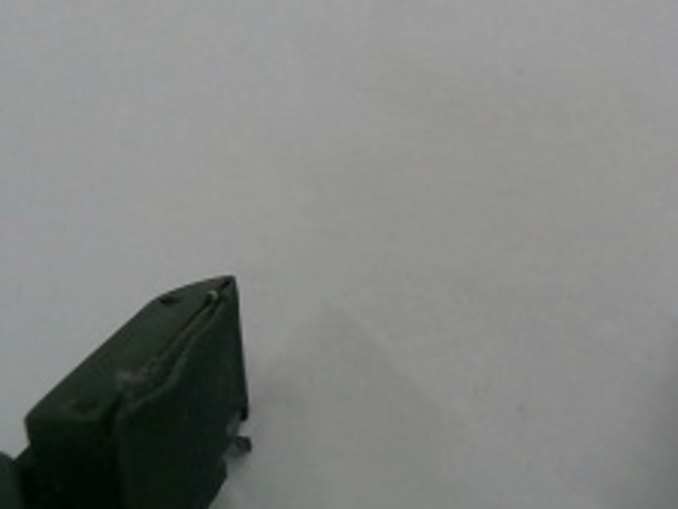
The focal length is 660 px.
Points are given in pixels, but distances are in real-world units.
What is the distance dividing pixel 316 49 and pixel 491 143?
45 millimetres

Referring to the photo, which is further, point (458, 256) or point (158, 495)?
point (458, 256)

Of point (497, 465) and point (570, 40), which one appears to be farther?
point (570, 40)

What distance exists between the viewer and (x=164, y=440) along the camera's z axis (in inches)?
2.80

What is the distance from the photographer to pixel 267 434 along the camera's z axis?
0.105 metres

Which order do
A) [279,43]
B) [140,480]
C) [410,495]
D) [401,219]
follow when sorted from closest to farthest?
[140,480], [410,495], [401,219], [279,43]

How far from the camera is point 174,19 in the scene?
15.6 centimetres

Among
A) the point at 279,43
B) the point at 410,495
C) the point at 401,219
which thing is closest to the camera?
the point at 410,495

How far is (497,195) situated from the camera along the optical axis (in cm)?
12.1

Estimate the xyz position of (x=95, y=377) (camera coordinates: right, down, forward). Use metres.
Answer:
(-0.024, 0.012, 0.070)

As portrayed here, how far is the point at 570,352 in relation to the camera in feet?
0.342

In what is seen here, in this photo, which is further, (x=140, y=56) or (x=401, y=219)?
(x=140, y=56)

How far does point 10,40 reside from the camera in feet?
0.520

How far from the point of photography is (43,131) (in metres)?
0.143

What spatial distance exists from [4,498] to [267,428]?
0.048 m

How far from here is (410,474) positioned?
0.099 m

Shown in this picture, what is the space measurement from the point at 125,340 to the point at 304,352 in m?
0.039

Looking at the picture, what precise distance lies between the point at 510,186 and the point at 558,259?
0.018 metres

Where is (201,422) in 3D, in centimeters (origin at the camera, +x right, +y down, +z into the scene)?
(-1.6, 2.0, 7.9)

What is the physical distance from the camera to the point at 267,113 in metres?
0.139

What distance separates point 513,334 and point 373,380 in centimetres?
2.4

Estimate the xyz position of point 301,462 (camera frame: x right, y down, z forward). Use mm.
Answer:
(-5, 32, 103)

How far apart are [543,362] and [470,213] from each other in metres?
0.031
